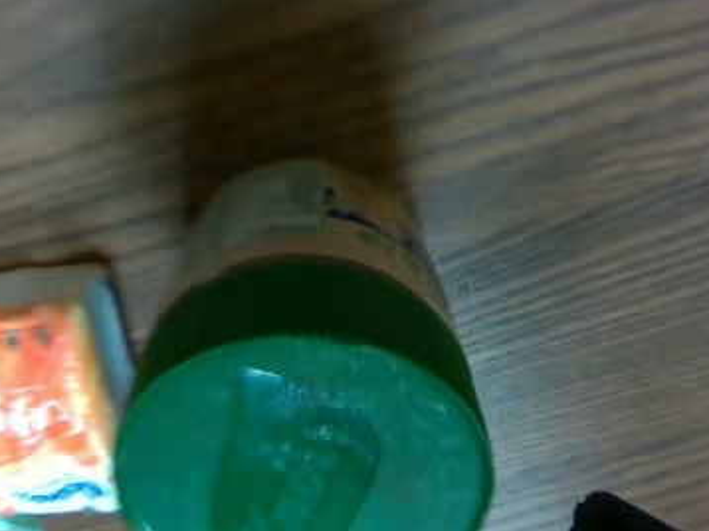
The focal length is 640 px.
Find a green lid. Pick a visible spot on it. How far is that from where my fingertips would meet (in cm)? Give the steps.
Where the fingertips would meet: at (277, 522), depth ≈ 9.5 cm
Green lid: at (305, 454), depth ≈ 10.8 cm
Forward = object depth − fingertip depth = 10.8 − 9.5 = 1.3 cm
Right of the fingertips ≈ 0.5 cm
Down from the fingertips ≈ -0.7 cm
Total distance = √(forward² + right² + down²) = √(1.3² + 0.5² + (-0.7)²) = 1.6 cm
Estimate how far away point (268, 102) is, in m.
0.161
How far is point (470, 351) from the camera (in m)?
0.195
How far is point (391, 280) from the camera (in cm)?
11.3
